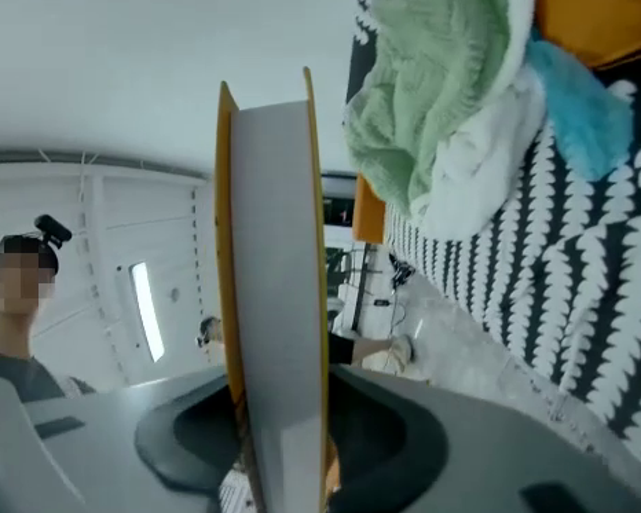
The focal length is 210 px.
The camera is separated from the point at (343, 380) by 3.2 inches.
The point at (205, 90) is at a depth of 26.9 inches.
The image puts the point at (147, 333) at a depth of 65.4 inches.
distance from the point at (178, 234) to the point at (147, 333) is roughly 59.6 inches
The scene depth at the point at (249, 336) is 3.3 inches.
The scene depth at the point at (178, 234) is 102.9 inches.
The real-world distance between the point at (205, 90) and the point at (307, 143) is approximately 40.1 inches.
